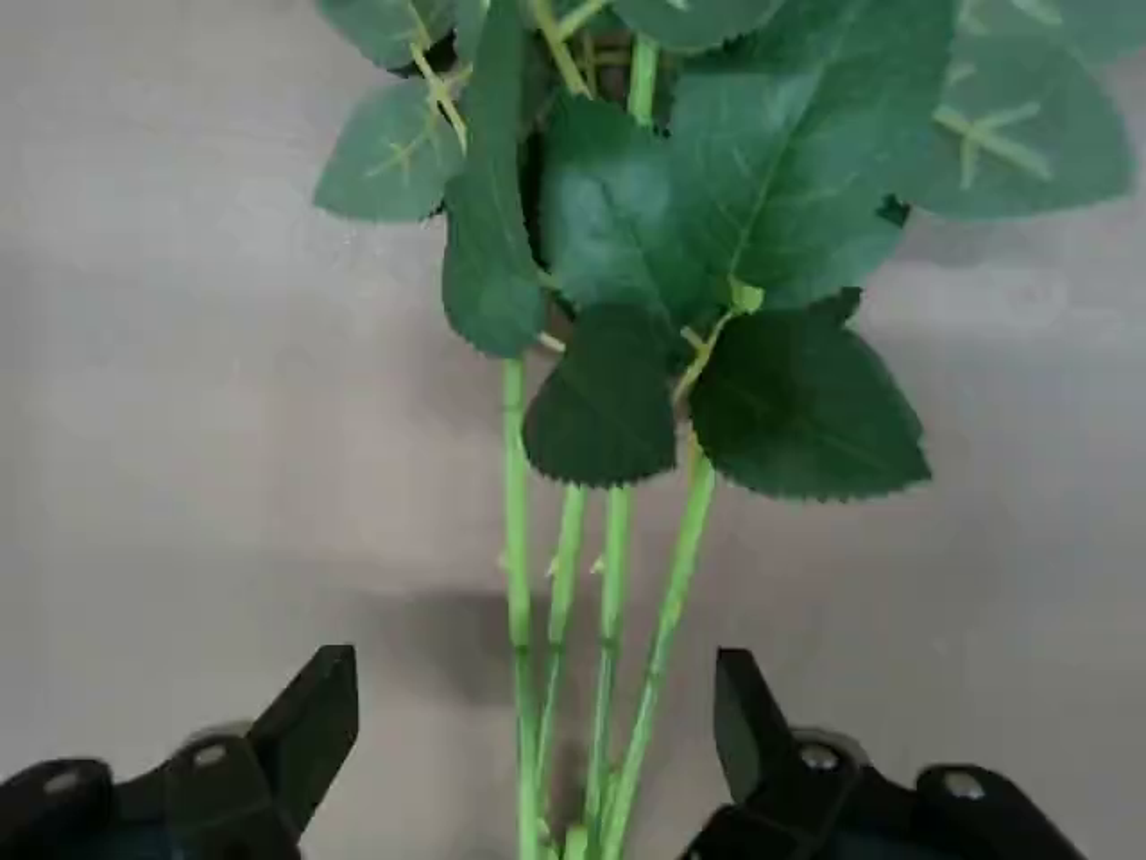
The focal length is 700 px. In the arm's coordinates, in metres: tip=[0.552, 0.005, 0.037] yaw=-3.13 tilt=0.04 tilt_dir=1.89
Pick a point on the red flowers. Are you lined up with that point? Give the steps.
Red flowers: at (609, 593)
Spot straight below the gripper: (546, 603)
Gap right in the image ≈ 0.018 m
Gap up in the image ≈ 0.005 m
Image right, in the arm's axes = (cos(yaw), sin(yaw)) = (cos(-3.13), sin(-3.13)) = (-1.000, -0.012)
Image up, in the arm's axes = (-sin(yaw), cos(yaw)) = (0.012, -1.000)
Move = gap right × image right + gap up × image up = 0.018 × (-1.000, -0.012) + 0.005 × (0.012, -1.000) = (-0.018, -0.005) m
Target = tip + move = (0.552, 0.005) + (-0.018, -0.005) = (0.534, 0.000) m
Distance to move = √((-0.018)² + (-0.005)²) = 0.019 m
Lined up (within 0.02 m)? 0.019 < 0.02, so yes
